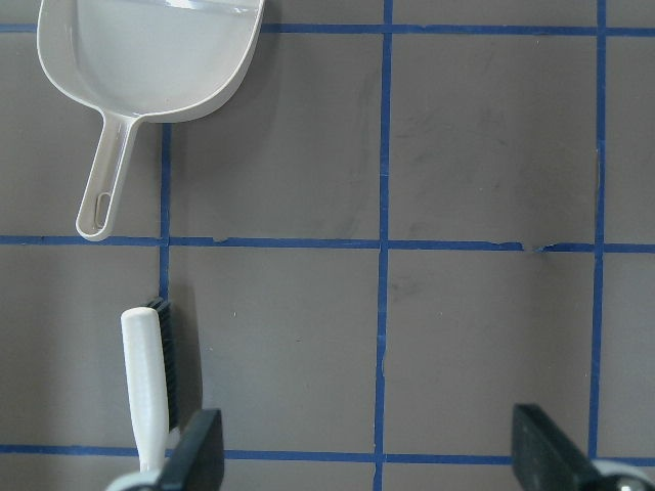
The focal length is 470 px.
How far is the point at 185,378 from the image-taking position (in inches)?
20.74

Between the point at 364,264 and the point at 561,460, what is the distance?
408 millimetres

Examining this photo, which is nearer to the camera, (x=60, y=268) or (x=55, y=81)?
(x=55, y=81)

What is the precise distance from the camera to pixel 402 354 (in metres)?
0.521

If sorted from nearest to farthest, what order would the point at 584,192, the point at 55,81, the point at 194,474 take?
the point at 194,474 < the point at 55,81 < the point at 584,192

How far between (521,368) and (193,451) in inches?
18.73

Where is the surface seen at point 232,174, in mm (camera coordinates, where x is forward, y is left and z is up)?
(523, 112, 75)

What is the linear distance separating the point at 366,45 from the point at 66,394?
20.23 inches

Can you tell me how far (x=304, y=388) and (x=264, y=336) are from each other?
7.3cm

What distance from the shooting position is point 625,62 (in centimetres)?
51.3

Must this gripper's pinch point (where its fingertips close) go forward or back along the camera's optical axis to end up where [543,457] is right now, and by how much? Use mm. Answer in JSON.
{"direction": "back", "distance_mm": 35}

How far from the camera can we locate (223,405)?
1.727 ft

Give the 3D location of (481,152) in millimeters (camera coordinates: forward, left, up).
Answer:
(518, -162, 98)

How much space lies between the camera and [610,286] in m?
0.516

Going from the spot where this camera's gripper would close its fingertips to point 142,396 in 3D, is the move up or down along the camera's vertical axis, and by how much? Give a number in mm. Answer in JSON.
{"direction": "down", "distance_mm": 93}

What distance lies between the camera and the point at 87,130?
52.5 centimetres

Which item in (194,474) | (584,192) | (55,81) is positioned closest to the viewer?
(194,474)

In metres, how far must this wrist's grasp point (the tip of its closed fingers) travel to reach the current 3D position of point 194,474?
0.063

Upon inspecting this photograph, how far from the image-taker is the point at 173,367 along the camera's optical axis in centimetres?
51.8

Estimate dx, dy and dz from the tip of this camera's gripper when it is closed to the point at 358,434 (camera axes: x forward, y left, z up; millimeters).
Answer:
(364, -17, -153)

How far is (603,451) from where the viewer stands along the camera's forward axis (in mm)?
518

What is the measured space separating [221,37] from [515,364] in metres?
0.484

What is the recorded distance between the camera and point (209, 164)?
524 millimetres

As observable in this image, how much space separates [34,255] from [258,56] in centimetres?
33.4

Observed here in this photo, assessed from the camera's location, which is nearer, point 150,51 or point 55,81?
point 55,81

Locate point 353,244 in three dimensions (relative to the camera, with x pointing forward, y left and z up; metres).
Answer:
(0.522, -0.022, -0.003)
